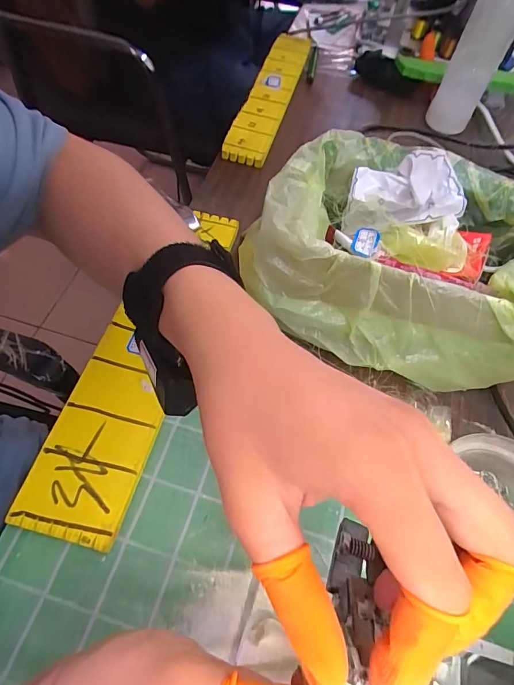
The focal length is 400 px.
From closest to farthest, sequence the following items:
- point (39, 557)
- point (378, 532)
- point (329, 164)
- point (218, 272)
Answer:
point (378, 532)
point (218, 272)
point (39, 557)
point (329, 164)

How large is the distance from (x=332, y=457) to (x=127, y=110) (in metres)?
0.94

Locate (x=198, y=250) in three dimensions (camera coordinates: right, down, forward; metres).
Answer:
(-0.033, -0.051, 0.220)

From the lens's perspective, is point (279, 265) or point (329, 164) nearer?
point (279, 265)

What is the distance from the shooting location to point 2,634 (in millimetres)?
265

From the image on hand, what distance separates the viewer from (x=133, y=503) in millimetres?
310

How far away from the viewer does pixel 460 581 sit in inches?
4.81

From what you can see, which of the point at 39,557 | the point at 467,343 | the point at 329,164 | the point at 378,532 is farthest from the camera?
the point at 329,164

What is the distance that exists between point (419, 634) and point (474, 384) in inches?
11.16

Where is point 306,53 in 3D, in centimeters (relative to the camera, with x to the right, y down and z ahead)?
(8.4, -48.6, 66.6)

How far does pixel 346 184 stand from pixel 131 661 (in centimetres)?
37.5

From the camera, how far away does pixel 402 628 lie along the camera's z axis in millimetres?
127

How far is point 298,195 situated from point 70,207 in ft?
0.61

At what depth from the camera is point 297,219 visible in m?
0.34

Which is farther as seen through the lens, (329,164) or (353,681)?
(329,164)

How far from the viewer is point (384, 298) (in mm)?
329

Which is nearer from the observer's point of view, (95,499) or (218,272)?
(218,272)

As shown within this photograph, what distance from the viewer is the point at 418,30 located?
64.9 cm

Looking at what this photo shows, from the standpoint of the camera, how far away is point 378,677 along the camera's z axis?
0.14 meters

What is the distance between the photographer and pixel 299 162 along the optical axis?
0.36m

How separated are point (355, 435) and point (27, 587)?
28.1 centimetres

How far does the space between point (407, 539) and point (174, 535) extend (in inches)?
8.89

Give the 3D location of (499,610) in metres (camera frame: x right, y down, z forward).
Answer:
(0.082, 0.090, 0.134)
